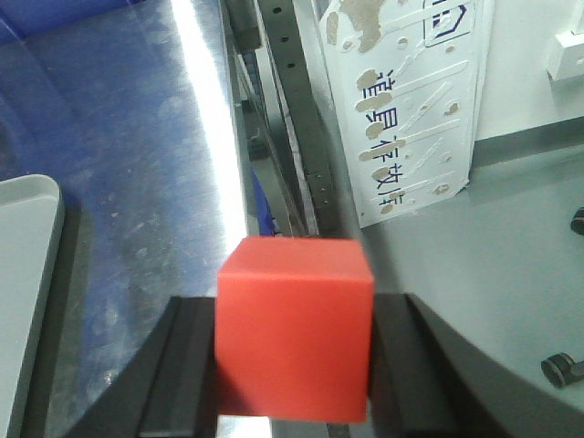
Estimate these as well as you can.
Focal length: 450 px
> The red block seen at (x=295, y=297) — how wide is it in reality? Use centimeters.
3.1 centimeters
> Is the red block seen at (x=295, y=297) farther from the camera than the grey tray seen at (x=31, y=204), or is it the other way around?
the grey tray
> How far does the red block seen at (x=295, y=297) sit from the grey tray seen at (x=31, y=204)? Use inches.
13.0 inches
